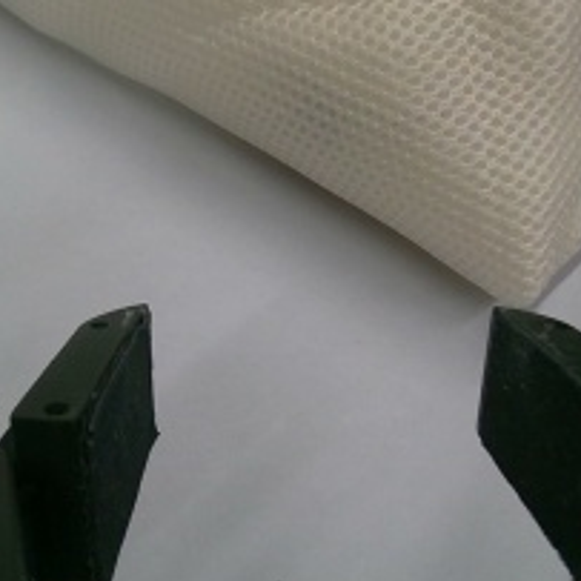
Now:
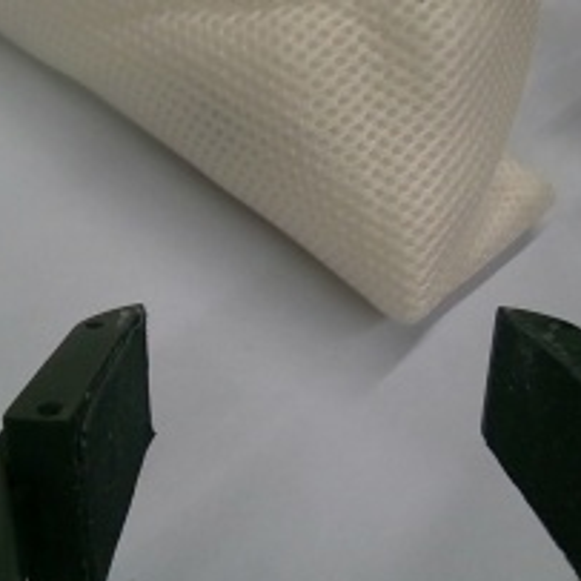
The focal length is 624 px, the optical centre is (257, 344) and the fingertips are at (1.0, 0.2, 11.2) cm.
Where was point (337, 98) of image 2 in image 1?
[447, 81]
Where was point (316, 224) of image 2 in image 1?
[425, 210]
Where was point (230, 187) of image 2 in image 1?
[330, 180]
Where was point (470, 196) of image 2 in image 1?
out of view
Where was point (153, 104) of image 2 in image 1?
[249, 103]
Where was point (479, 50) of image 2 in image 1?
out of view
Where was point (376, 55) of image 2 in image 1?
[484, 36]
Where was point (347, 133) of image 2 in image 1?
[459, 115]
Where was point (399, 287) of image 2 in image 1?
[517, 268]
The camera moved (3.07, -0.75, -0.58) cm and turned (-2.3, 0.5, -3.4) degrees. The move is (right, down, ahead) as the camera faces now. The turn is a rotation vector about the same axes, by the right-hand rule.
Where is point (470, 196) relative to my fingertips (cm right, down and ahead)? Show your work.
In image 1: out of view, so can't triangulate
Depth by eye ≈ 19.7 cm
Right of the camera = (x - centre x) · depth / focal length = (470 - 257) · 19.7 / 624 = 6.7 cm
Down from the camera = (y - centre y) · depth / focal length = (196 - 344) · 19.7 / 624 = -4.7 cm
From the fingertips = (right, down, depth) - fingertips = (6.7, -4.7, 19.7) - (1.0, 0.2, 11.2) = (5.7, -4.9, 8.5) cm
Is that point where the fingertips would close? no
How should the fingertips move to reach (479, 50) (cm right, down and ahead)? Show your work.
In image 1: out of view, so can't triangulate
Depth by eye ≈ 18.0 cm
Right of the camera = (x - centre x) · depth / focal length = (479 - 257) · 18.0 / 624 = 6.4 cm
Down from the camera = (y - centre y) · depth / focal length = (50 - 344) · 18.0 / 624 = -8.5 cm
From the fingertips = (right, down, depth) - fingertips = (6.4, -8.5, 18.0) - (1.0, 0.2, 11.2) = (5.4, -8.7, 6.8) cm
Is that point where the fingertips would close? no
